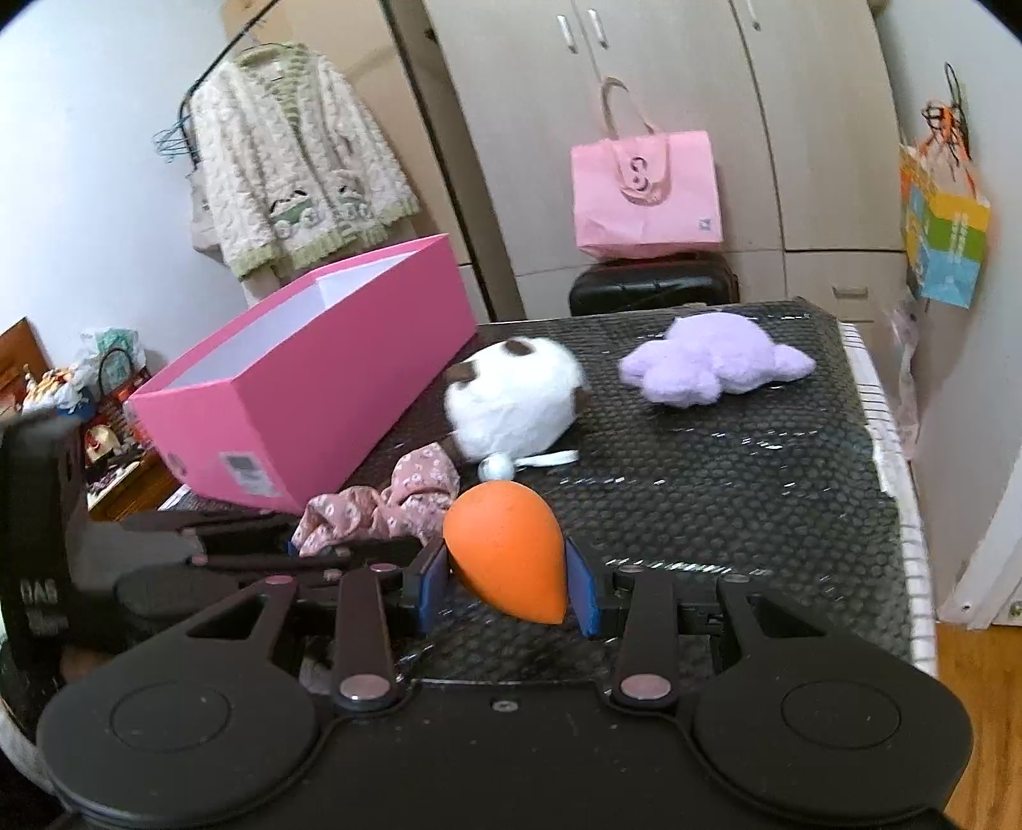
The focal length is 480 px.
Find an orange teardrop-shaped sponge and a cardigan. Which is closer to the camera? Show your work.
Orange teardrop-shaped sponge: at (505, 550), depth ~ 12.9 cm
Cardigan: at (288, 173), depth ~ 93.7 cm
Depths: 12.9 < 93.7
Closer to the camera: orange teardrop-shaped sponge
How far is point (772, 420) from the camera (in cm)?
24.6
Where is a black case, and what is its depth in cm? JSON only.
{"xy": [652, 285], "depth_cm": 88.9}
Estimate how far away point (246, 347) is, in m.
0.450
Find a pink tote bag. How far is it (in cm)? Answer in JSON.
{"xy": [646, 192], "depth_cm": 85.9}
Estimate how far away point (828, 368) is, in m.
0.265
